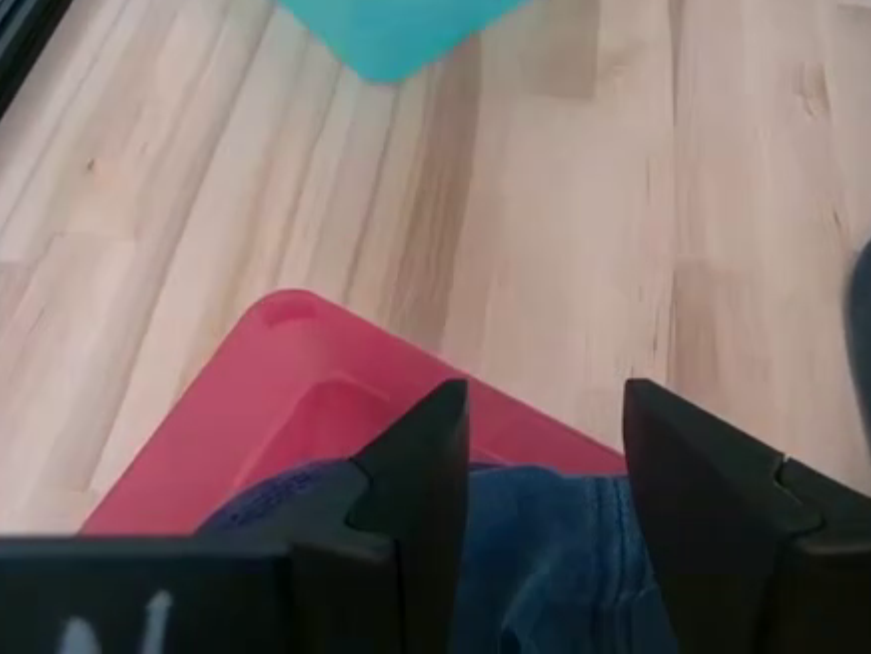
how far forward along the gripper's axis is the blue denim cap located at (544, 555) relative to the finger tips
a: 12.6 centimeters b: 3.0 centimeters c: 6.2 centimeters d: 1.5 centimeters
b
Up or down, in the image from the gripper's camera, to point the fingers at the blue denim cap located at (544, 555)?
a: down b: up
a
